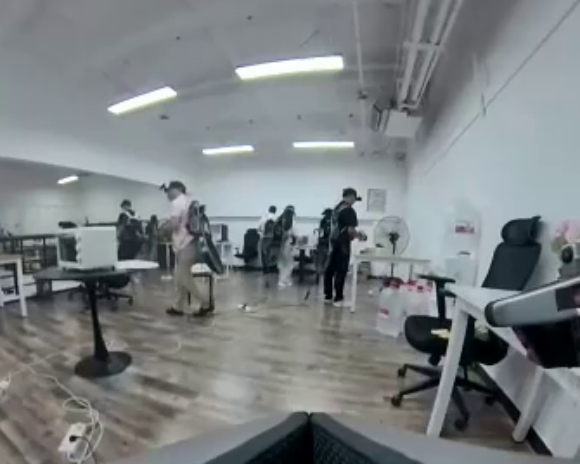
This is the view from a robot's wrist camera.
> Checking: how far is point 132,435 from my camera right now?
91.7 cm
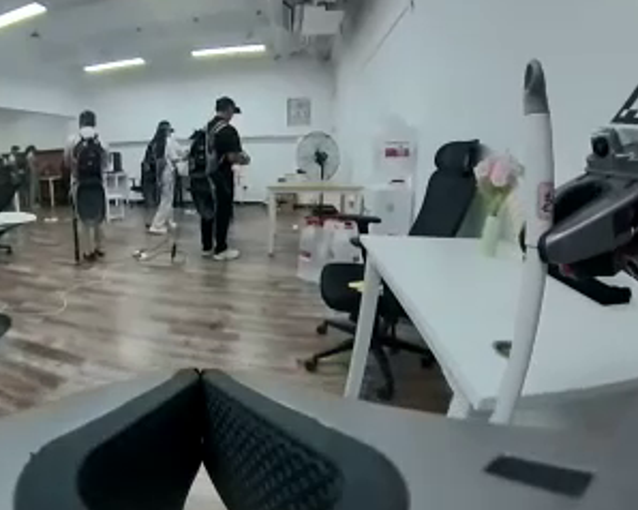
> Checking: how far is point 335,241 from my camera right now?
285.9 cm
